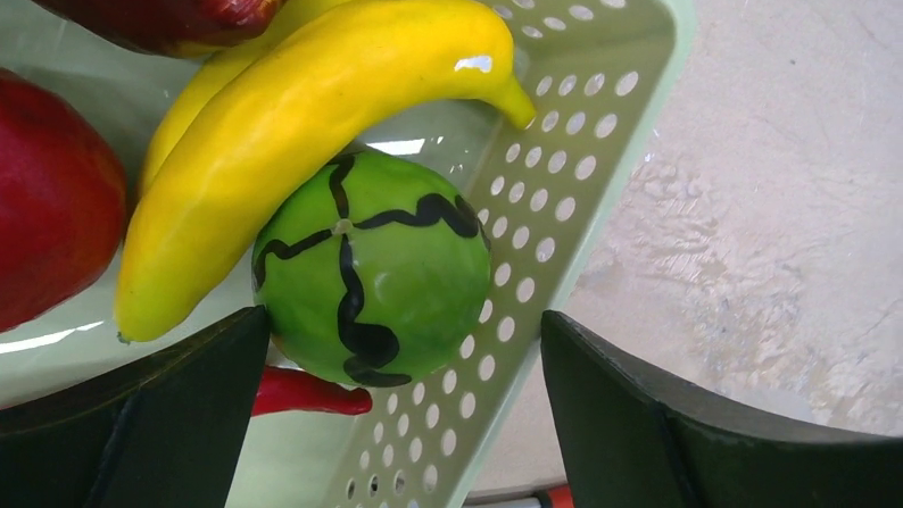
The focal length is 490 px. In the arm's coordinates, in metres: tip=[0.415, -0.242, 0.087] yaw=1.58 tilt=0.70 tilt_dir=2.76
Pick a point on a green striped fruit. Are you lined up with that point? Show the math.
Green striped fruit: at (375, 271)
Going straight down, the gripper lands at: (403, 318)
Offset right in the picture ≈ -0.011 m
Offset up in the picture ≈ 0.019 m
Picture right, in the arm's axes = (cos(yaw), sin(yaw)) = (cos(1.58), sin(1.58)) = (-0.009, 1.000)
Picture up, in the arm's axes = (-sin(yaw), cos(yaw)) = (-1.000, -0.009)
Move = offset right * picture right + offset up * picture up = -0.011 * (-0.009, 1.000) + 0.019 * (-1.000, -0.009) = (-0.019, -0.011) m
Target = tip + move = (0.415, -0.242) + (-0.019, -0.011) = (0.396, -0.253) m
Length of the move = sqrt((-0.019)^2 + (-0.011)^2) = 0.022 m
Lined up (within 0.02 m)? 0.022 >= 0.02, so no
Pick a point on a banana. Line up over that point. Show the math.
Banana: at (304, 134)
Going straight down, the gripper lands at: (403, 318)
Offset right in the picture ≈ -0.027 m
Offset up in the picture ≈ 0.054 m
Picture right, in the arm's axes = (cos(yaw), sin(yaw)) = (cos(1.58), sin(1.58)) = (-0.009, 1.000)
Picture up, in the arm's axes = (-sin(yaw), cos(yaw)) = (-1.000, -0.009)
Move = offset right * picture right + offset up * picture up = -0.027 * (-0.009, 1.000) + 0.054 * (-1.000, -0.009) = (-0.054, -0.027) m
Target = tip + move = (0.415, -0.242) + (-0.054, -0.027) = (0.361, -0.269) m
Length of the move = sqrt((-0.054)^2 + (-0.027)^2) = 0.060 m
Lined up before moving (within 0.02 m)? 0.060 >= 0.02, so no
